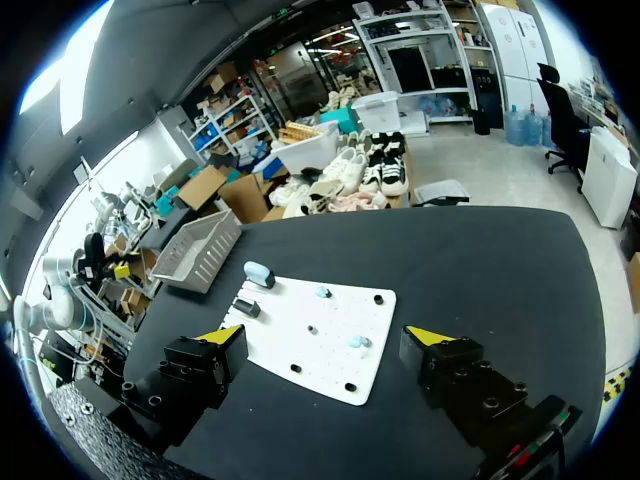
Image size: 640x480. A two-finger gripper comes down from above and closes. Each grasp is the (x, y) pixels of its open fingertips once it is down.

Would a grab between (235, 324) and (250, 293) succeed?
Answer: Yes

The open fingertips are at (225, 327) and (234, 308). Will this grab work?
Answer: No

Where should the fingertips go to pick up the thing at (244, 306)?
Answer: [[235, 310], [267, 308]]

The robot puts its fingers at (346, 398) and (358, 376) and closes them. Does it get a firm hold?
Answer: Yes

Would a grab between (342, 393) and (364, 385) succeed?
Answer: Yes

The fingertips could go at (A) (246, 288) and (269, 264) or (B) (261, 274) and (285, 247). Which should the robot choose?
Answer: A

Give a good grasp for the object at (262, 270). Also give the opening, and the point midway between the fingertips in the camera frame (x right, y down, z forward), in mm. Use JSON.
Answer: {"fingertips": [[249, 290], [274, 263]], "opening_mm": 66, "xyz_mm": [-110, 46, 359]}

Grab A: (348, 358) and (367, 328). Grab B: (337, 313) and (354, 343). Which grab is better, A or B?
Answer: A

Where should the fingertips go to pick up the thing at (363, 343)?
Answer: [[356, 332], [366, 355]]

